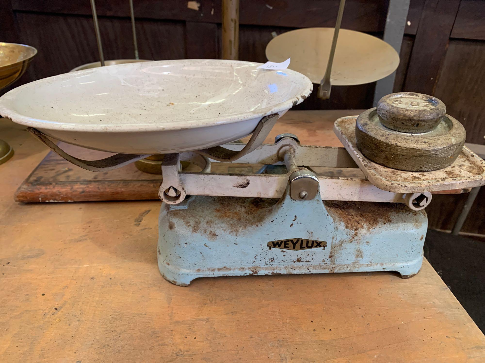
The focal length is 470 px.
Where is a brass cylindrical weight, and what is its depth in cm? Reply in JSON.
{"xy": [408, 142], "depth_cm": 43.4}
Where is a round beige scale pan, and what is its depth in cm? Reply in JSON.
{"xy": [346, 58], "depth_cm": 77.0}
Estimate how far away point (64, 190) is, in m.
0.585
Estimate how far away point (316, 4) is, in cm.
80.6
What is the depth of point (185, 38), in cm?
84.1
